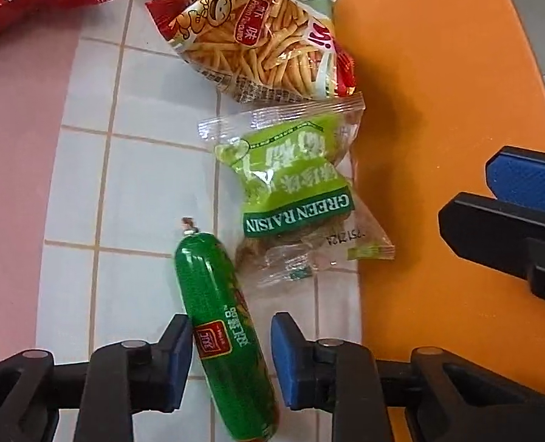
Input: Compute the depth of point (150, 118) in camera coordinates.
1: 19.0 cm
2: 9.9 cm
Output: 1
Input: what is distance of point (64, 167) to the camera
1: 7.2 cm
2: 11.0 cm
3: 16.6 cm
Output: 3
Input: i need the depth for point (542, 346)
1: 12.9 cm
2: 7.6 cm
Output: 1
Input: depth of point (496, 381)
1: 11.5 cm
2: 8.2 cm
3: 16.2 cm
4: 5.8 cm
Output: 2
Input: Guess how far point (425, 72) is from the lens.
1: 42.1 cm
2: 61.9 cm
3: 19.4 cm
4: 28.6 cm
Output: 3
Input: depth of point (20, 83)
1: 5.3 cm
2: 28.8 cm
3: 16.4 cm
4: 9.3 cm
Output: 3
